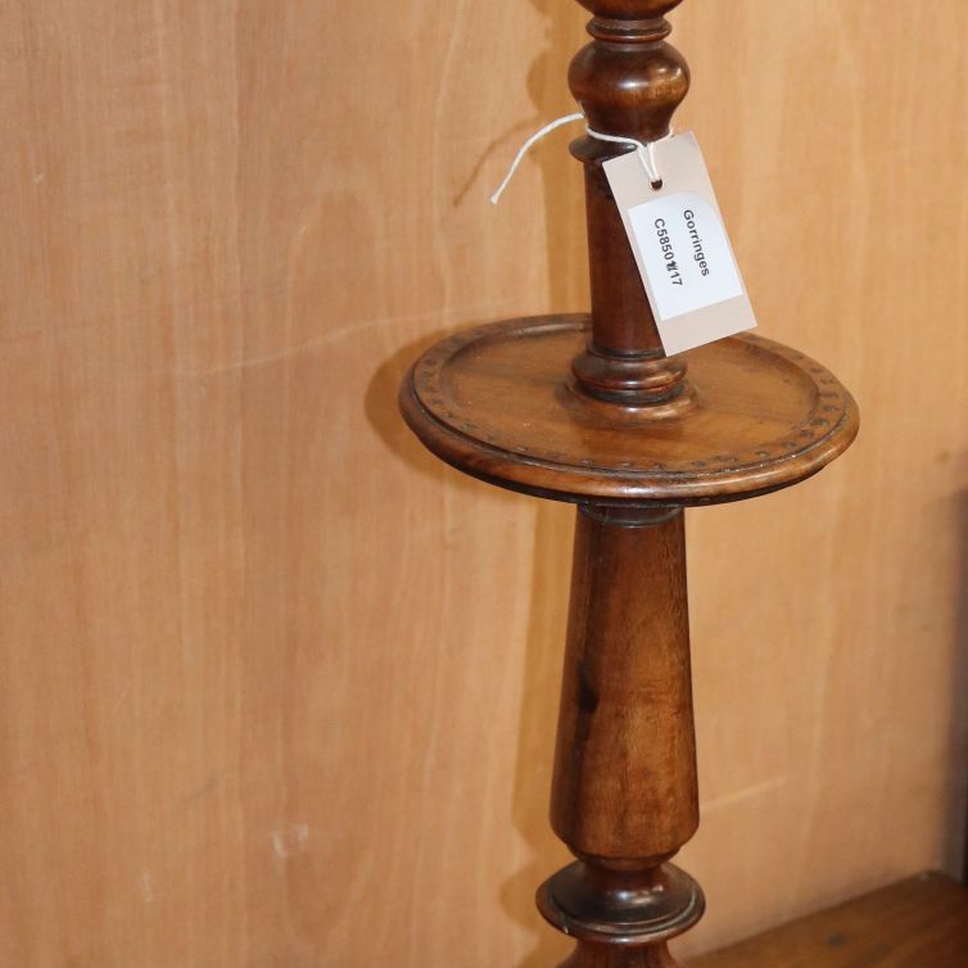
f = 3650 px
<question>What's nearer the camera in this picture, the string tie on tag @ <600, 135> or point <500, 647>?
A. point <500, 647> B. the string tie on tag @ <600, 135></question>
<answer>B.</answer>
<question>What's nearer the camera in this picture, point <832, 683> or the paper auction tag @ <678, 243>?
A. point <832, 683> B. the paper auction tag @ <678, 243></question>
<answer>B.</answer>
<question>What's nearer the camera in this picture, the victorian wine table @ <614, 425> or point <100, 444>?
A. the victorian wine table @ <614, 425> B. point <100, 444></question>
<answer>A.</answer>
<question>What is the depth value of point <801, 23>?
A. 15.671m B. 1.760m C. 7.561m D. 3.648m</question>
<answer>B.</answer>
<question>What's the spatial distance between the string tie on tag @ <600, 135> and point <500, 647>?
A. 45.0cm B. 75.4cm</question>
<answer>A.</answer>
